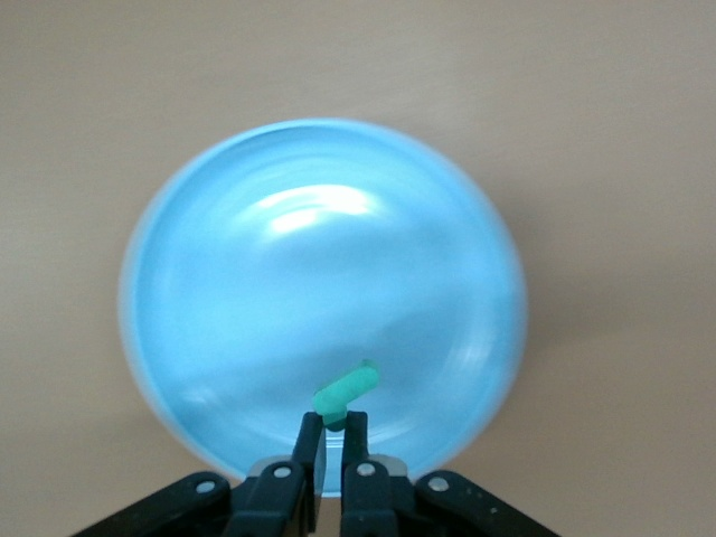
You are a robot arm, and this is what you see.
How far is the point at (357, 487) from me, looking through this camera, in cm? 11.0
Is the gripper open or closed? The gripper is nearly closed, with its fingertips pinching a small green object.
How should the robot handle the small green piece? Keep a gentle but steady grip on it so it doesn't slip or get crushed.
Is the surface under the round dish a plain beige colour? Yes, it's plain beige.
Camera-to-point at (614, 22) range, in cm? 21.3
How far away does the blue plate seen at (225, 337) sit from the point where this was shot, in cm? 23.7
